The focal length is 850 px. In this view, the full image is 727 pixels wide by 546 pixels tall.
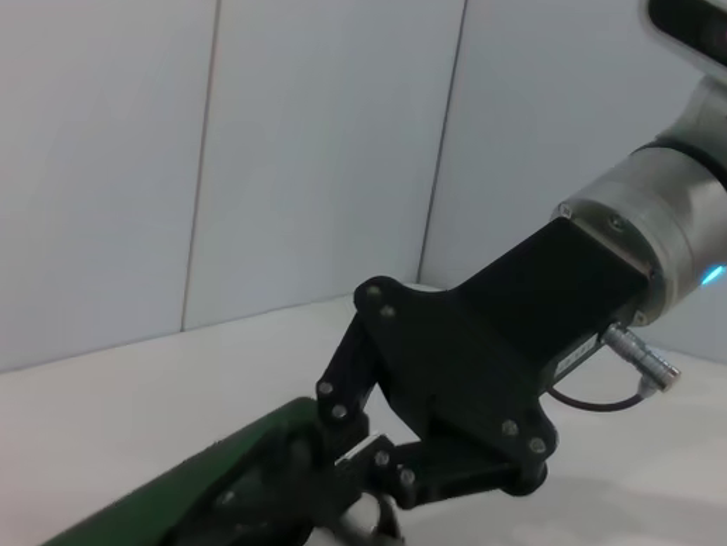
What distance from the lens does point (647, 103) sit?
2.703ft

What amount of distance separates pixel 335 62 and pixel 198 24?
17.7 centimetres

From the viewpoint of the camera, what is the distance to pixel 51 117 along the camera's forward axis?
0.495 metres

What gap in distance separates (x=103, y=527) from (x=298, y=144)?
0.523 meters

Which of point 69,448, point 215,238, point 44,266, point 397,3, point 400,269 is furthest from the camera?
point 400,269

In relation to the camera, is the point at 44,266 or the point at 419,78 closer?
the point at 44,266

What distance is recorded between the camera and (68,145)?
0.511 metres

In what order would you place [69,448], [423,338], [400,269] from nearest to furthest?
[423,338], [69,448], [400,269]

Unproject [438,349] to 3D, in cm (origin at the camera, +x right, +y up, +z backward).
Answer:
(2.5, -2.6, -28.6)

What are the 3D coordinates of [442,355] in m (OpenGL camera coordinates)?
(0.026, -0.027, -0.284)

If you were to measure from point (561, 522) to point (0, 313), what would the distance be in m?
0.336

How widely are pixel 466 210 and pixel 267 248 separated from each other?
0.975 feet

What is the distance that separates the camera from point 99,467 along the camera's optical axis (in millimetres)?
422

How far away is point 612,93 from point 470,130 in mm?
151

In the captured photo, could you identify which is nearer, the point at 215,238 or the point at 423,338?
the point at 423,338

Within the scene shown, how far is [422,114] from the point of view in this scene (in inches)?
34.91

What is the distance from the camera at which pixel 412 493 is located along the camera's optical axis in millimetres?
267

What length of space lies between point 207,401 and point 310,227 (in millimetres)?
265

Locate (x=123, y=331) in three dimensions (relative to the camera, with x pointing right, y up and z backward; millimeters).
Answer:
(-166, -40, -591)

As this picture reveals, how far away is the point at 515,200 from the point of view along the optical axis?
2.963 feet

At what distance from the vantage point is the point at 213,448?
10.54 inches

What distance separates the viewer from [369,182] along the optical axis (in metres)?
0.828
